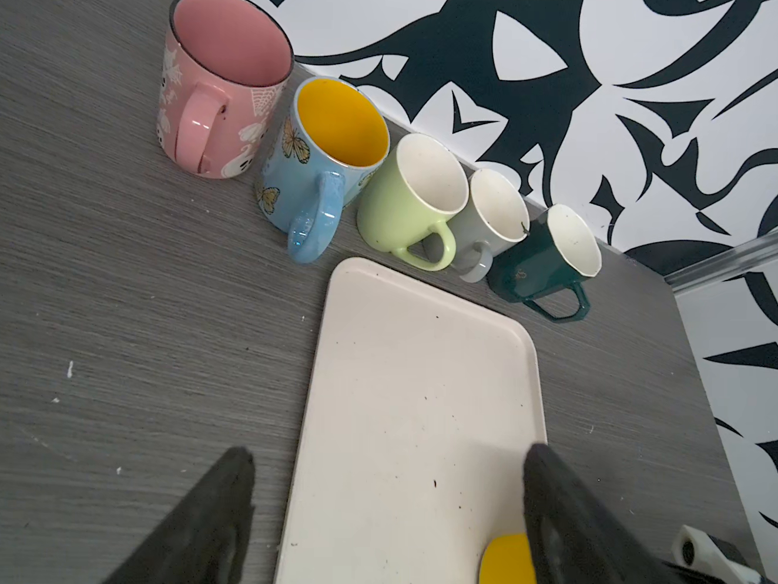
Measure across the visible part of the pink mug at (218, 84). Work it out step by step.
True size ≈ 8.3 cm
Edge pixels: (162, 76), (279, 93)
Apparent size = √((279 − 162)² + (93 − 76)²) = 118 px
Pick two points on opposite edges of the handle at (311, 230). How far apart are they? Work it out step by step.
True size ≈ 7.5 cm
Edge pixels: (294, 261), (342, 176)
Apparent size = √((342 − 294)² + (261 − 176)²) = 98 px
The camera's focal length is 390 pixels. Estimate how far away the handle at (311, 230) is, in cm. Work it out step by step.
Depth = focal length × true size / apparent size = 390 × 7.5 / 98 = 29.8 cm
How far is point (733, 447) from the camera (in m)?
0.670
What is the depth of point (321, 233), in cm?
29.2
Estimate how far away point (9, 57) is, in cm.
31.3
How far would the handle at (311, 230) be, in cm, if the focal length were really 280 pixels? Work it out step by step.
Depth = focal length × true size / apparent size = 280 × 7.5 / 98 = 21.4 cm
